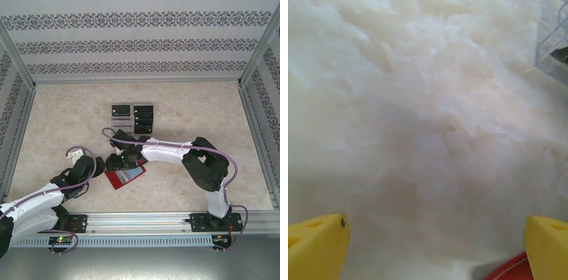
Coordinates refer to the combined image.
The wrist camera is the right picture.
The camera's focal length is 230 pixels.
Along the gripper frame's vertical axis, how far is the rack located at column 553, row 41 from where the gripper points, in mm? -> Up: 63 millimetres.
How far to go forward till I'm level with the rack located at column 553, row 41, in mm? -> 175 millimetres.
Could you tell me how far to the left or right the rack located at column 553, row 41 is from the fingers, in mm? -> Right: 113 millimetres.
